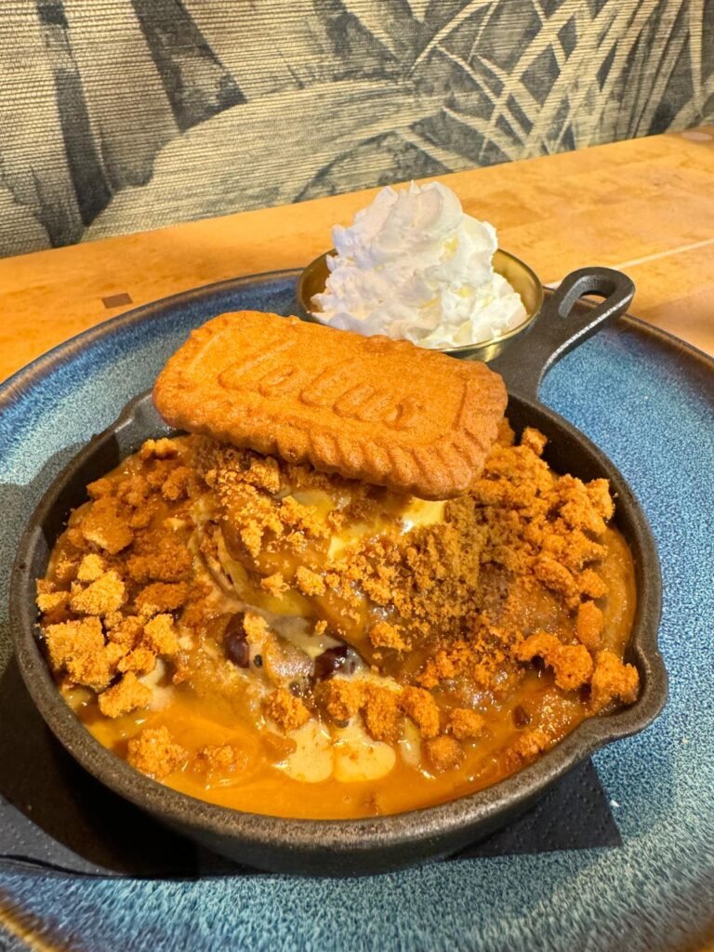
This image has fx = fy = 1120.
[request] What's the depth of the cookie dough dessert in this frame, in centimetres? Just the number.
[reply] 20.1
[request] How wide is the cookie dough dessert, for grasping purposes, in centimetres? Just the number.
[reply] 10.6
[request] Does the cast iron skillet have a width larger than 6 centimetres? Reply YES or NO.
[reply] YES
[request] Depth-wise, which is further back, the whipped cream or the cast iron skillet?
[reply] whipped cream
